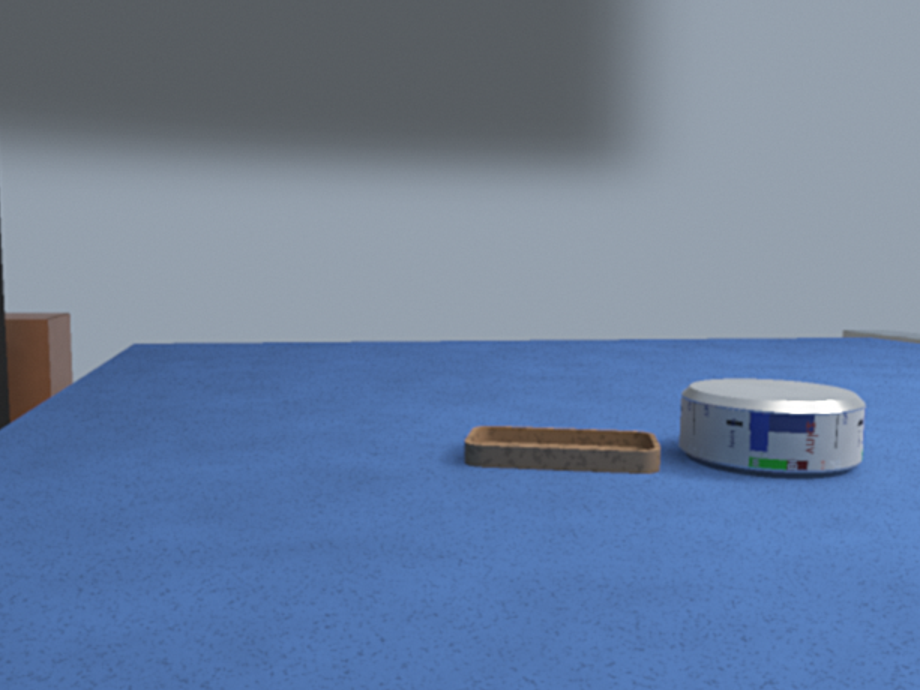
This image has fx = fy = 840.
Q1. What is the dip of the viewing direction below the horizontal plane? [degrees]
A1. 5

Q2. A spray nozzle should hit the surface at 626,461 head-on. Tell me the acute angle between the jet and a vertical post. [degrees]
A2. 90

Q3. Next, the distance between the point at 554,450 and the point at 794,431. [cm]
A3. 10.6

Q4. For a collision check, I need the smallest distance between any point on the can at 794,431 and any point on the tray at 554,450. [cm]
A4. 1.2

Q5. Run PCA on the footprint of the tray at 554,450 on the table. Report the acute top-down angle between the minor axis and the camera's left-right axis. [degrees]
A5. 82

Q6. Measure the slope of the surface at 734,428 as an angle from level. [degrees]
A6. 90

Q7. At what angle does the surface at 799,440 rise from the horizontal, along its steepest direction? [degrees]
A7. 90

